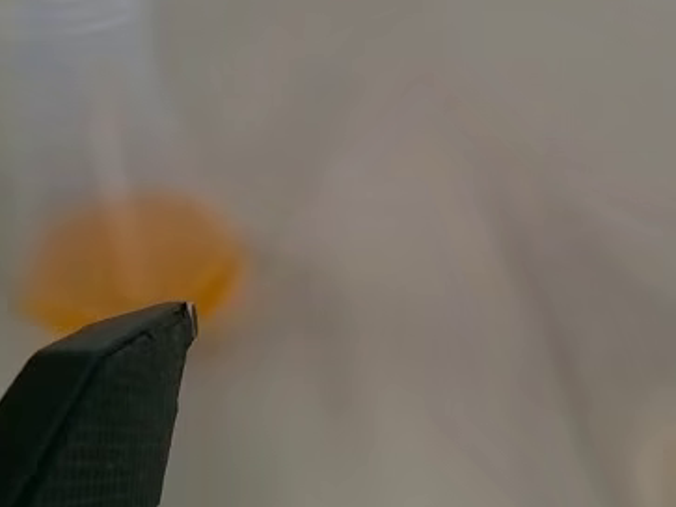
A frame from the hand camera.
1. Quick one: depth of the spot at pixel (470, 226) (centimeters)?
About 33.9cm.
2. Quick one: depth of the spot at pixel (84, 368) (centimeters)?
About 7.4cm.
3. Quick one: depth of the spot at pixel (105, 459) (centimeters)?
About 7.4cm.
